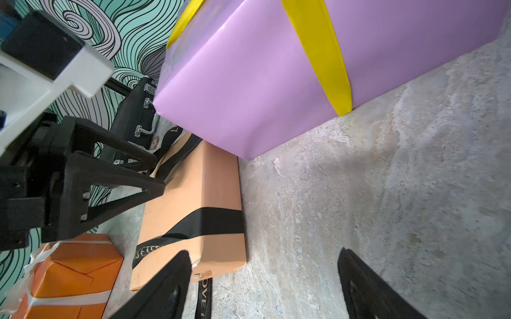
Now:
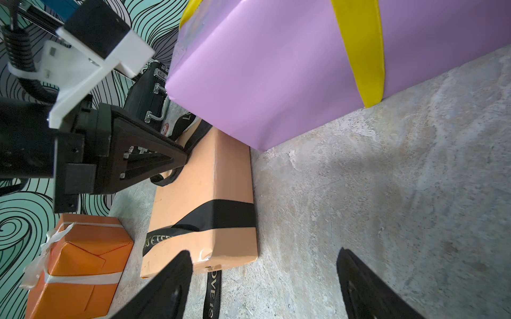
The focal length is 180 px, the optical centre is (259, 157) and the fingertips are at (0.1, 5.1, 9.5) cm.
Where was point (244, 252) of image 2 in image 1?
[233, 257]
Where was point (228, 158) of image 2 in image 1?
[215, 167]
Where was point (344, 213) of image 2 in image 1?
[324, 213]
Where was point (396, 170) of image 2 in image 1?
[367, 171]
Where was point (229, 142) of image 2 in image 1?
[216, 153]
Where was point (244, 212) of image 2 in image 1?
[232, 218]
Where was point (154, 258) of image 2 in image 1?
[144, 269]
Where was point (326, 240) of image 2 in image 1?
[309, 241]
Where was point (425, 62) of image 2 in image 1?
[384, 75]
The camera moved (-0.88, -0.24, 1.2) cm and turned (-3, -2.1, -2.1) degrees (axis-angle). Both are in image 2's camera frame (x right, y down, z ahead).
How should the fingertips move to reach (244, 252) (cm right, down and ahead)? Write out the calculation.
In image 1: (233, 257)
Lens distortion: small
Corrected for the turn = (233, 257) rotated by (3, 2.1, 2.1) degrees = (237, 244)
Shift in y = 244 - 252 = -8 px, too small to triangulate
Depth ≈ 17.7 cm
Right of the camera ≈ -1.5 cm
Down from the camera ≈ 8.7 cm
Offset = (right, down, depth) - fingertips = (-1.5, 8.7, 17.7) - (0.1, 5.1, 9.5) = (-1.6, 3.6, 8.2) cm
Is that point where the fingertips would close? no
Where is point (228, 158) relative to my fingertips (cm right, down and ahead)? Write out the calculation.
In image 1: (215, 167)
Lens distortion: small
Corrected for the turn = (215, 167) rotated by (3, 2.1, 2.1) degrees = (222, 156)
Shift in x = 222 - 228 = -6 px, too small to triangulate
Depth ≈ 21.4 cm
Right of the camera = (x - centre x) · depth / focal length = (228 - 259) · 21.4 / 180 = -3.7 cm
Down from the camera = (y - centre y) · depth / focal length = (158 - 157) · 21.4 / 180 = 0.1 cm
Offset = (right, down, depth) - fingertips = (-3.7, 0.1, 21.4) - (0.1, 5.1, 9.5) = (-3.8, -5.0, 11.9) cm
Is that point where the fingertips would close? no
